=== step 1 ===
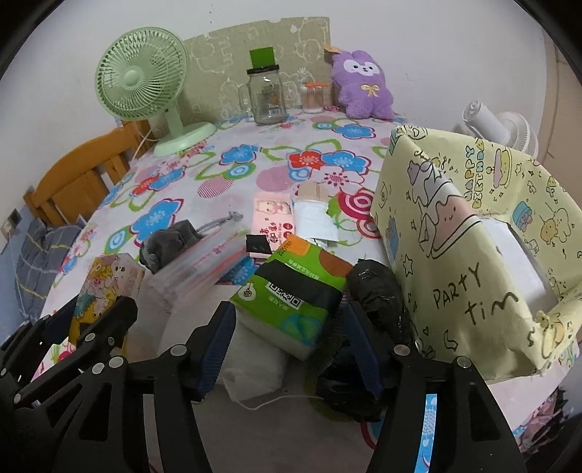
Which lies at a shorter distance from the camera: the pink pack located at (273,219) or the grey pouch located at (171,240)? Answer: grey pouch
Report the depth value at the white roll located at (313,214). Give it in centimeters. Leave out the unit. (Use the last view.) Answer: 20.4
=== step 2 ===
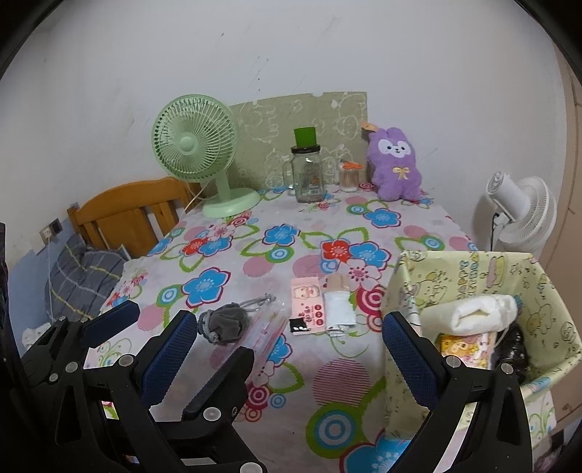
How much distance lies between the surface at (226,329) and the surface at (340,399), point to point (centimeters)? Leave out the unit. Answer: 14.0
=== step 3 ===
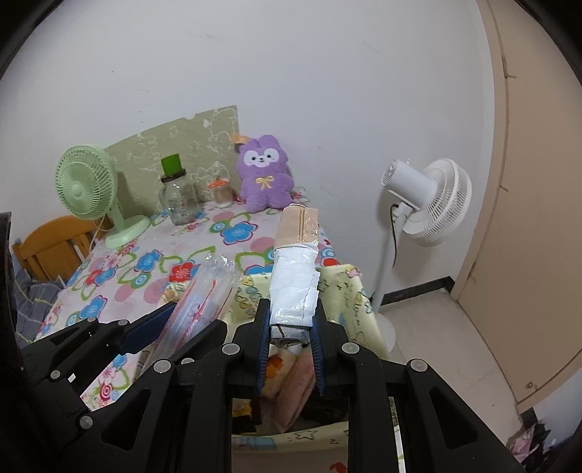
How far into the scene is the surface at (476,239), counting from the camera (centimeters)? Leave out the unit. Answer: 83.4
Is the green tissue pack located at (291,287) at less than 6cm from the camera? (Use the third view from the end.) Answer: no
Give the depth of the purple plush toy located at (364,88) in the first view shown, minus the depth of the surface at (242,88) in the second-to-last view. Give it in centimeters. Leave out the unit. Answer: -13.1
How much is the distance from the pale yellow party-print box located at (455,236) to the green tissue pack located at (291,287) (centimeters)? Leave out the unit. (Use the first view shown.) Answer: 9.2
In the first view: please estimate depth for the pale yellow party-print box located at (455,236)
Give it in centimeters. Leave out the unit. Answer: 7.3
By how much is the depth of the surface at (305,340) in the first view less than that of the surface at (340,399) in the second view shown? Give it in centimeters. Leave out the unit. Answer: 6.2
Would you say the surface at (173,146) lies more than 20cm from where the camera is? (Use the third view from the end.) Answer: yes
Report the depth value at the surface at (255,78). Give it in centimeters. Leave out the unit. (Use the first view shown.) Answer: 36.7
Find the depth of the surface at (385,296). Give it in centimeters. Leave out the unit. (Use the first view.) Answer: 11.8
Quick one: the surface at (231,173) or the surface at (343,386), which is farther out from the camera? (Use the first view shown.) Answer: surface at (231,173)
